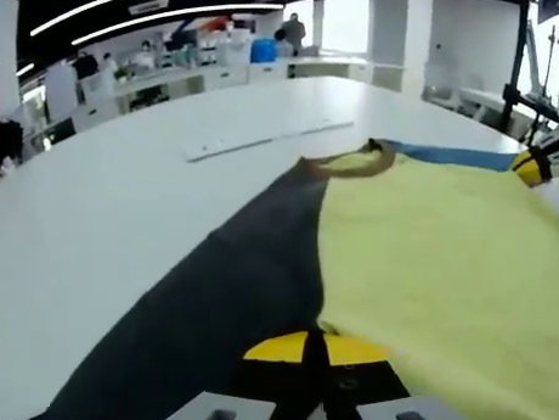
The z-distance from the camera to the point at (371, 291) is 14.7 cm.
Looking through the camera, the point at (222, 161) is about 32.8 cm away.
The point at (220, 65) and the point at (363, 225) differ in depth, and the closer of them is the point at (363, 225).
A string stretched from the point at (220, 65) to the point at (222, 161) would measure 229.1 cm.
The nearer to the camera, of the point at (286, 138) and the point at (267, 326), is the point at (267, 326).
